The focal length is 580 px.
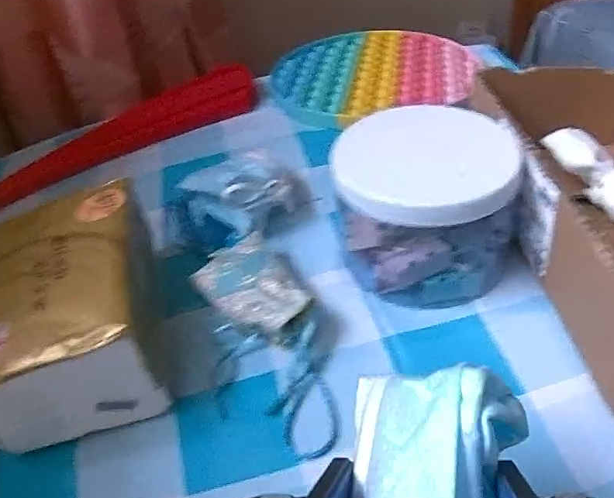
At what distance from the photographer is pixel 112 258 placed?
27.7 cm

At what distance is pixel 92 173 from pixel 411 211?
31.5 cm

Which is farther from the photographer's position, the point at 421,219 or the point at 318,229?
the point at 318,229

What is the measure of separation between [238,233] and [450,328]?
150 mm

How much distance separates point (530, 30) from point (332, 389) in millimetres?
1085

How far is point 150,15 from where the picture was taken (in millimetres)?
640

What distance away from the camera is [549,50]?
103.1 centimetres

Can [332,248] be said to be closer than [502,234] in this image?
No

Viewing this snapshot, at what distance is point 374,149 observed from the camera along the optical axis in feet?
0.973

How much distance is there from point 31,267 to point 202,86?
0.897 feet

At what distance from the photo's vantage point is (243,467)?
246 millimetres

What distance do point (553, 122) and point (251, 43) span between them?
930 millimetres

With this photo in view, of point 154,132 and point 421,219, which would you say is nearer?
point 421,219

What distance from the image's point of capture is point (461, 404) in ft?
0.430

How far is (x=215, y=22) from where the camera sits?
1.038 m

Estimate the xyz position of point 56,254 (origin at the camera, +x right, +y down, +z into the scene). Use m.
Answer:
(-0.133, -0.001, 0.286)

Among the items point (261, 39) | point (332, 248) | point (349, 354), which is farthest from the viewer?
point (261, 39)

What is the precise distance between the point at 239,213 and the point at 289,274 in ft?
0.221

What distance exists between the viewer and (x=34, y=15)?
1.877 ft

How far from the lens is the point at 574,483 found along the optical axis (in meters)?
0.212

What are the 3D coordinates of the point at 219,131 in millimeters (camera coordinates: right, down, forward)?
(-77, -101, 487)

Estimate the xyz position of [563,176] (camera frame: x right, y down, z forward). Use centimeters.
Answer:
(16.8, -5.2, 35.9)

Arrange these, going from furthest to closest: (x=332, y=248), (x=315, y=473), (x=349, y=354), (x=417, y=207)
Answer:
(x=332, y=248)
(x=349, y=354)
(x=417, y=207)
(x=315, y=473)
